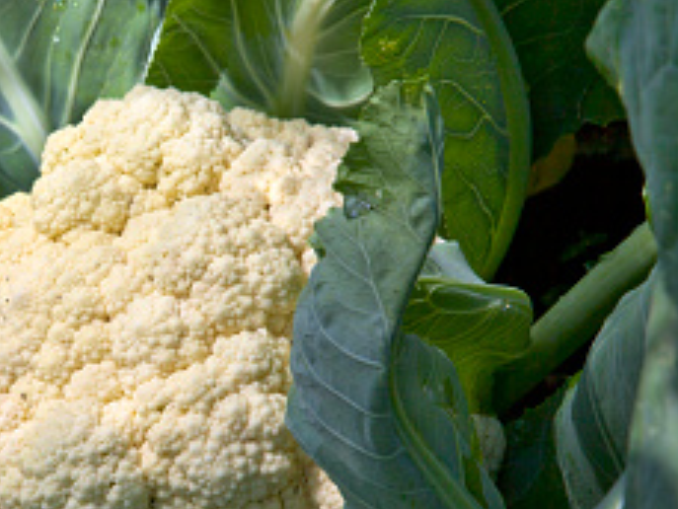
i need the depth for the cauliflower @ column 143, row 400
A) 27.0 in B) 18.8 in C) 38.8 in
B
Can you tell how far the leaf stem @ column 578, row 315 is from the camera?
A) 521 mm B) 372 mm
A
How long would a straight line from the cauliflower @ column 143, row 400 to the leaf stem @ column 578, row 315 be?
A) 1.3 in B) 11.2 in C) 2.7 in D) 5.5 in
D
